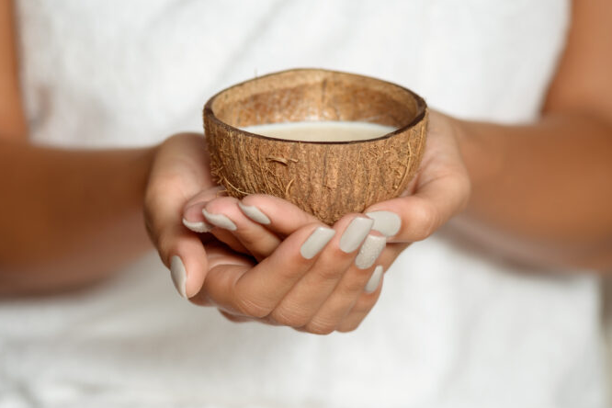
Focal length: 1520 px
Check which of pixel (529,197) and the coconut shell bowl seen at (316,161) is farther from the camera. Answer: pixel (529,197)
What's the distance from my viewpoint to pixel (547,12)? Answer: about 1123 mm
Is it pixel (266,91) or pixel (440,17) that's closer to the camera? Answer: pixel (266,91)
In the actual world, pixel (266,91) is how far from the coconut shell bowl seen at (316,161)? Answer: about 116 mm
What's the distance between pixel (529,197) and pixel (440,17)? Answer: about 147 mm
